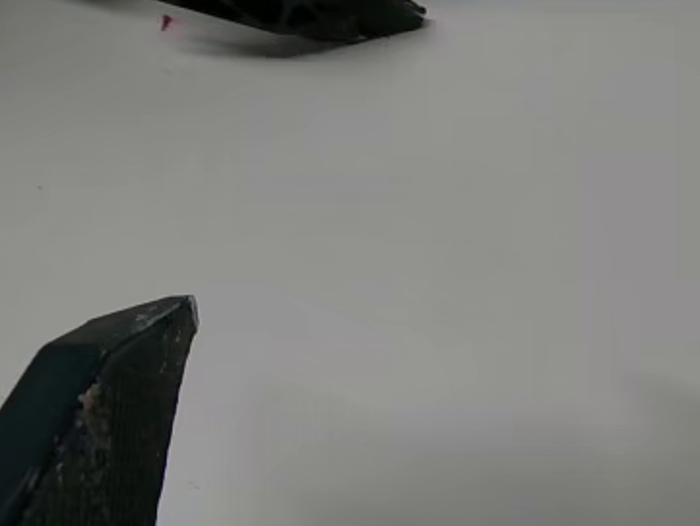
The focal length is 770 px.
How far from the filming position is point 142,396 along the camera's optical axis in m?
0.09

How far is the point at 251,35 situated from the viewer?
0.22 m

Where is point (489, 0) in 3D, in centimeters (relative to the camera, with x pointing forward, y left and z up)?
(21.8, -4.0, 7.6)

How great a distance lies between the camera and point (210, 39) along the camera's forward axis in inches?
8.58

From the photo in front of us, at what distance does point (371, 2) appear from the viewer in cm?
20.5

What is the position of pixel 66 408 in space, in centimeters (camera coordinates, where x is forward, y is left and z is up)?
(6.8, 2.5, -1.3)

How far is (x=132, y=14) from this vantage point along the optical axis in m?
0.22

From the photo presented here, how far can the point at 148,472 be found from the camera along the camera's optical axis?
8.6 cm

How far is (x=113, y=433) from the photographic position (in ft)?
0.25

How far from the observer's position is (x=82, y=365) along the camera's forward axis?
7.4 centimetres

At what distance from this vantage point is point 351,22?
0.684 feet

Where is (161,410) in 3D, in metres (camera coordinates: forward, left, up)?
(0.093, 0.022, -0.018)
